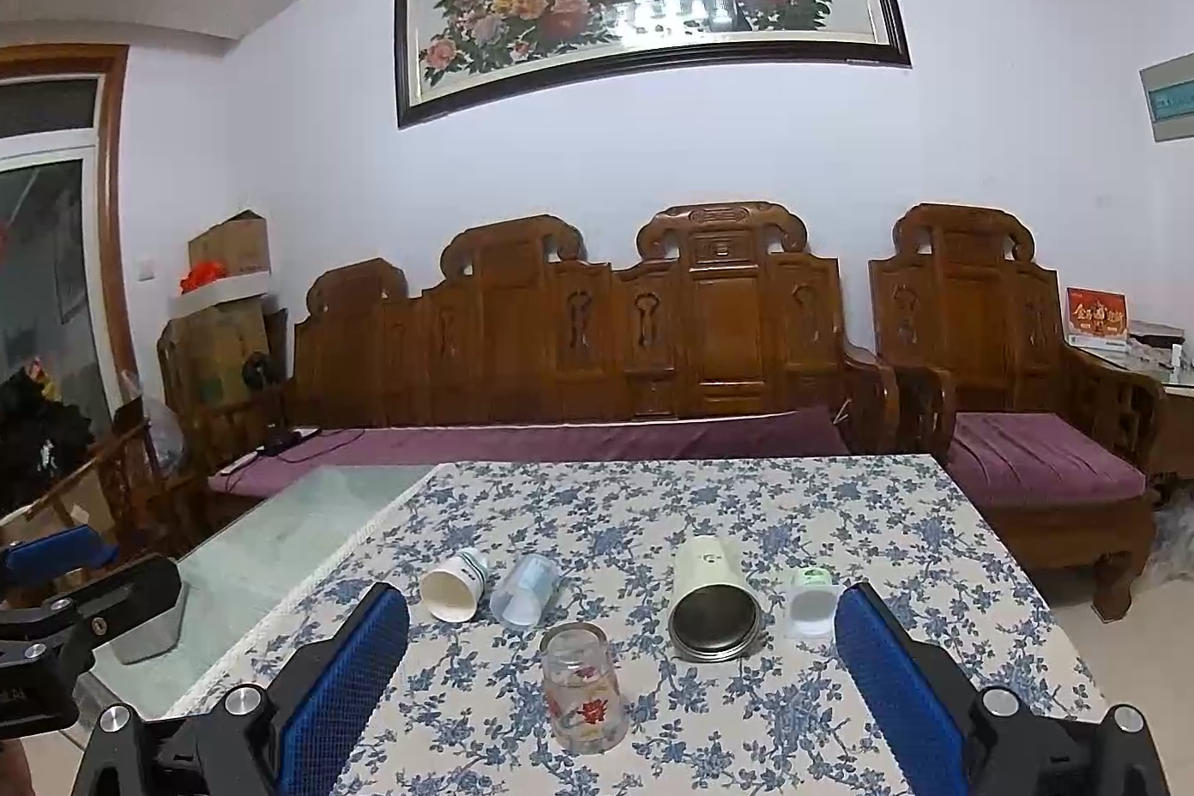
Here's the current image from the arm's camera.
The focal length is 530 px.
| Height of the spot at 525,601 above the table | 2.5 centimeters |
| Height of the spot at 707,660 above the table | 0.0 centimeters |
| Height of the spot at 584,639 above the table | 10.0 centimeters |
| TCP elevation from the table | 29.7 centimeters |
